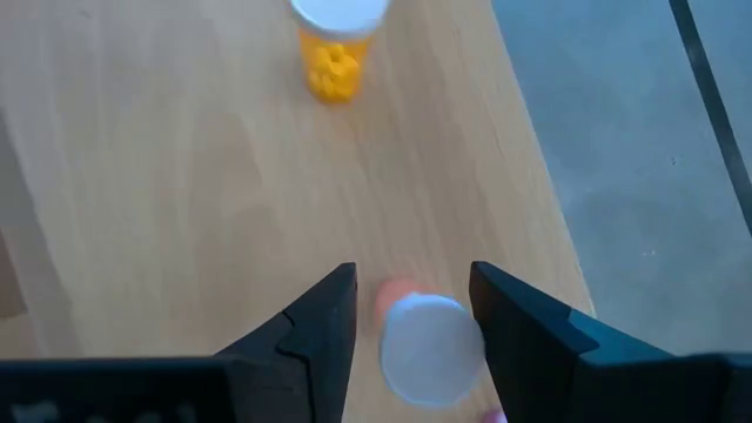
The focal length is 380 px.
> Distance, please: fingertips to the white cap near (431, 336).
2.0 centimetres
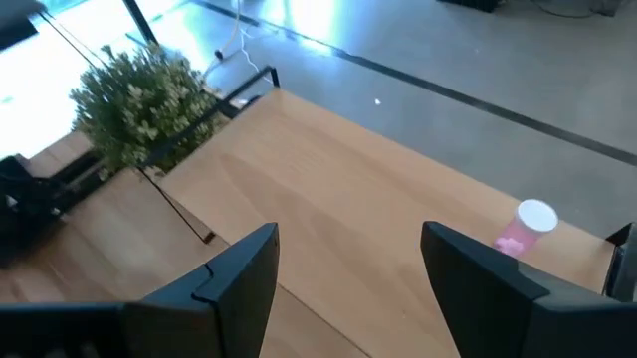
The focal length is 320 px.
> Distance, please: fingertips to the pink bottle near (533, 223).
18.2 centimetres
